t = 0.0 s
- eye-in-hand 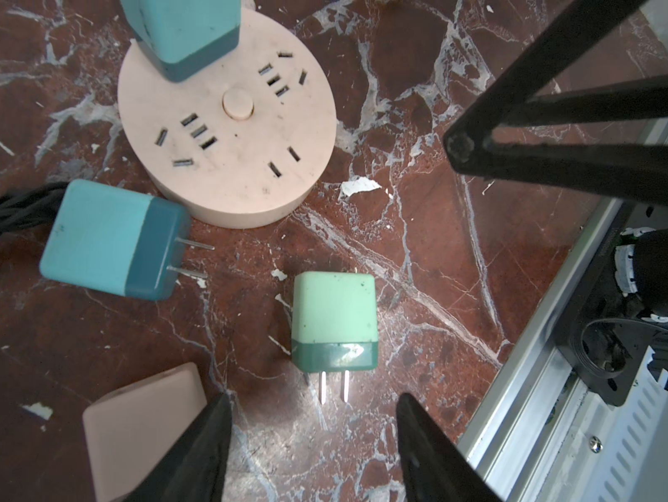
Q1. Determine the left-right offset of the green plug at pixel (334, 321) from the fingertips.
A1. right 0.4 inches

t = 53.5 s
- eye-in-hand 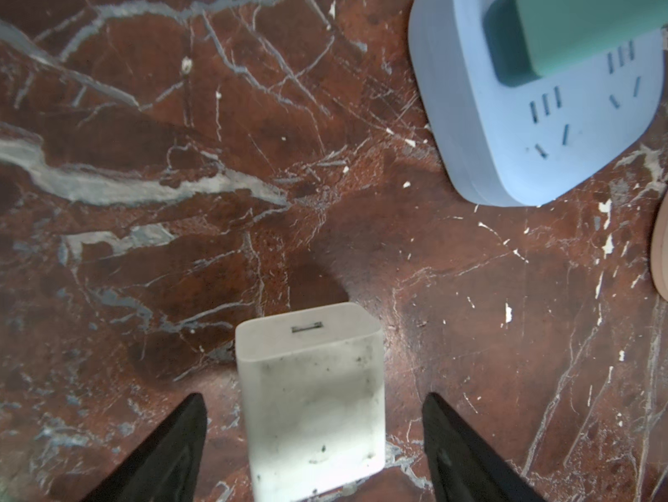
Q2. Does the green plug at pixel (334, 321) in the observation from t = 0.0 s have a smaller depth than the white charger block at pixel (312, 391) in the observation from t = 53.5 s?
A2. no

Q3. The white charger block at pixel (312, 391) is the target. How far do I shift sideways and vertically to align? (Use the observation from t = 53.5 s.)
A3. left 0.0 inches and up 0.1 inches

